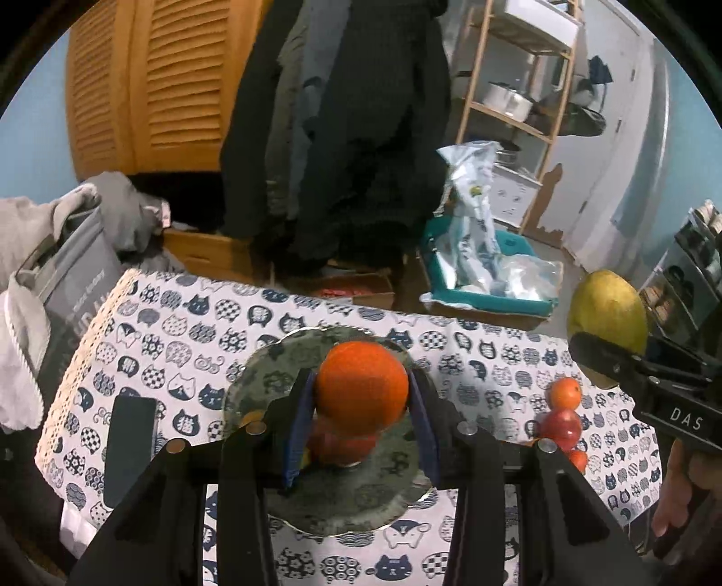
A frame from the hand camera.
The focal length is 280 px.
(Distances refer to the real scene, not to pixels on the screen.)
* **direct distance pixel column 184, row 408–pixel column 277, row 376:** 14 centimeters
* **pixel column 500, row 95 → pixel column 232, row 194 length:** 76 centimeters
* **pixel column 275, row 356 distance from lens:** 35 centimeters
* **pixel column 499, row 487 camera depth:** 5 centimeters
